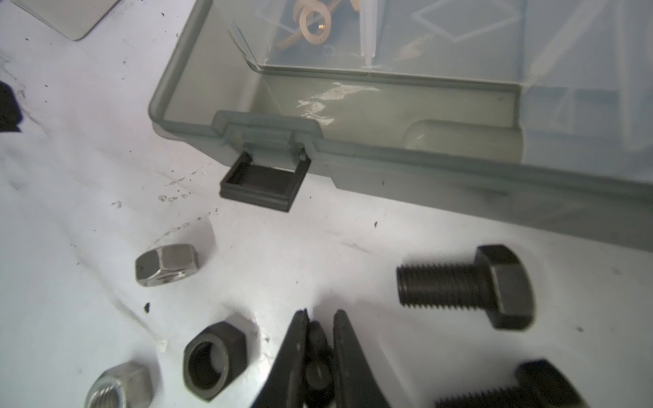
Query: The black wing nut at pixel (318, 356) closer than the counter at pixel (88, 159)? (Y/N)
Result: Y
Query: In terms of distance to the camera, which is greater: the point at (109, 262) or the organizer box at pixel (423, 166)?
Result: The farther one is the point at (109, 262).
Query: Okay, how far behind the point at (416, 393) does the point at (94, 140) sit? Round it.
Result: Roughly 0.08 m farther from the camera.
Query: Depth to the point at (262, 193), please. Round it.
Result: Its depth is about 0.08 m.
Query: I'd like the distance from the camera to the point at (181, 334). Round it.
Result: Its depth is about 0.12 m.
